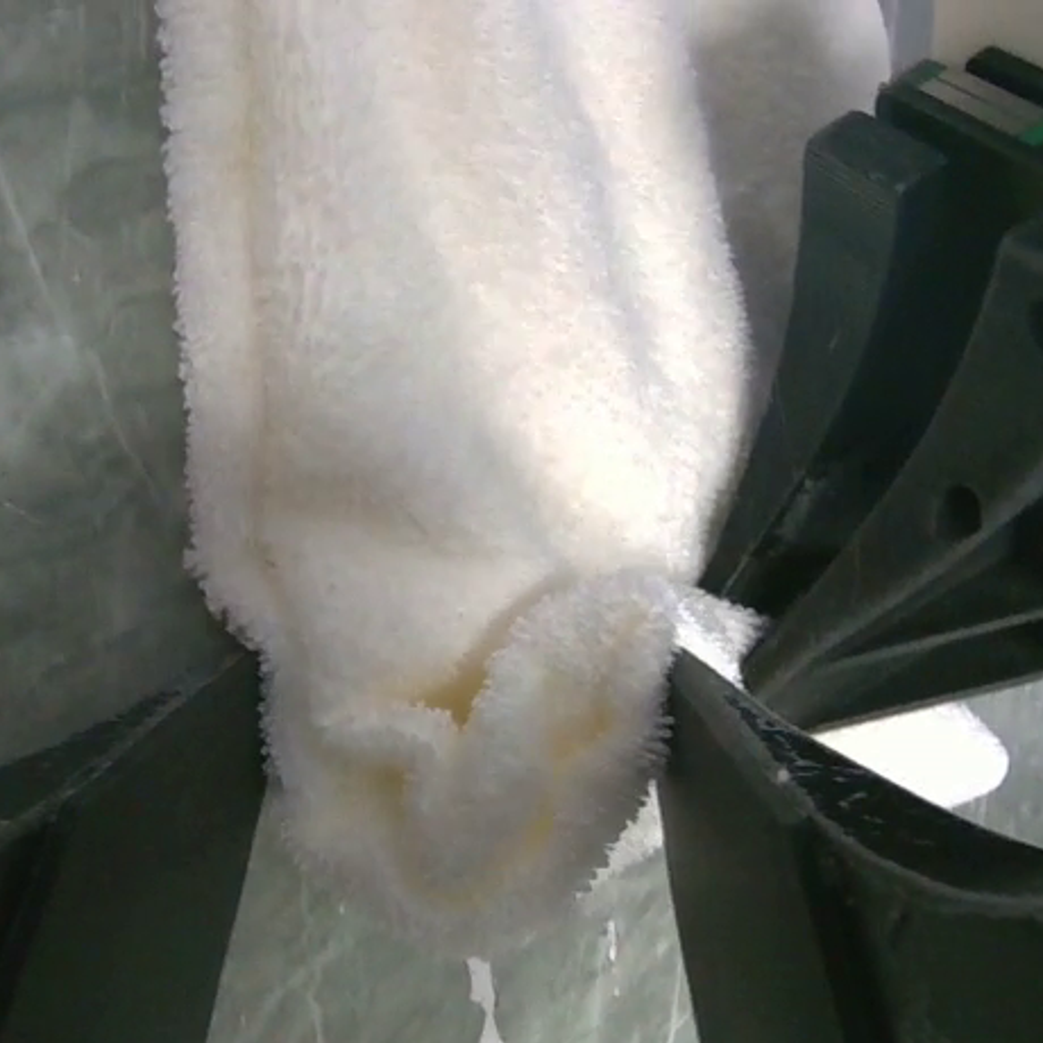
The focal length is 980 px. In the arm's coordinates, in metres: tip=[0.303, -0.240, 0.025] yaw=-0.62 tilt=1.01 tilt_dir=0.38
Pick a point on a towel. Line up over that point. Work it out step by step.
Towel: at (475, 357)
Where the gripper would land: (456, 665)
Offset right in the picture ≈ 0.000 m
Offset up in the picture ≈ 0.046 m
Picture right, in the arm's axes = (cos(yaw), sin(yaw)) = (cos(-0.62), sin(-0.62)) = (0.814, -0.581)
Picture up, in the arm's axes = (-sin(yaw), cos(yaw)) = (0.581, 0.814)
Move = offset right × picture right + offset up × picture up = 0.000 × (0.814, -0.581) + 0.046 × (0.581, 0.814) = (0.027, 0.037) m
Target = tip + move = (0.303, -0.240) + (0.027, 0.037) = (0.330, -0.203) m
Length of the move = √(0.027² + 0.037²) = 0.046 m
Lined up before the move (within 0.02 m)? 0.046 ≥ 0.02, so no
